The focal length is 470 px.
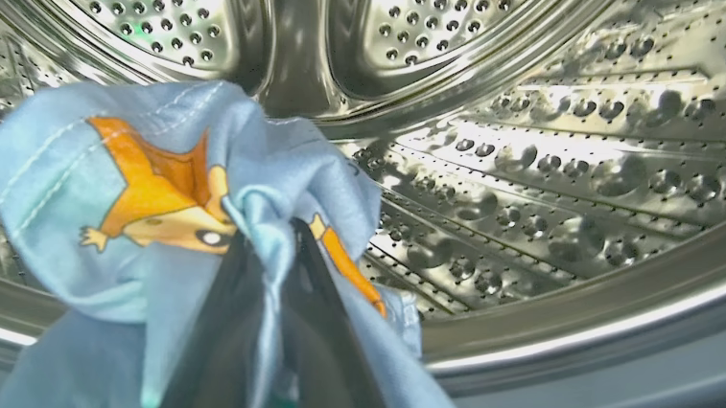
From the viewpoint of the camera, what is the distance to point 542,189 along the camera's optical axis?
1.012ft

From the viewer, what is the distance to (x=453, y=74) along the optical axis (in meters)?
0.384

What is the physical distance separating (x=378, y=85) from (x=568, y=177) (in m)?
0.158

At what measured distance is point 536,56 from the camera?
0.351m

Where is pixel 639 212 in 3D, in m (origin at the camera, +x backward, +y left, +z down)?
(-0.267, -0.141, 0.003)

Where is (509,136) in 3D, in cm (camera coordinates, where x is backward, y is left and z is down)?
(-33.7, -9.9, -4.7)

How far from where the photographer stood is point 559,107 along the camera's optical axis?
32.4 centimetres

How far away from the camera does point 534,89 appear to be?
13.49 inches

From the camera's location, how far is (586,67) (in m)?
0.319

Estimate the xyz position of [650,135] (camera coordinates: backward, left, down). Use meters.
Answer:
(-0.275, -0.154, -0.038)

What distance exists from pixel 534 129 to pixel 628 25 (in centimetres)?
8.4

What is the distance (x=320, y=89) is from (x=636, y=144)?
21.1 cm

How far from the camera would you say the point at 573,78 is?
1.064 ft

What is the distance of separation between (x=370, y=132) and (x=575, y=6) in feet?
0.563

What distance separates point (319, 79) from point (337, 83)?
0.016 m

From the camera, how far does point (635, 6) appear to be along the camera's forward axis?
12.09 inches

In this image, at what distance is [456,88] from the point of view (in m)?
0.386
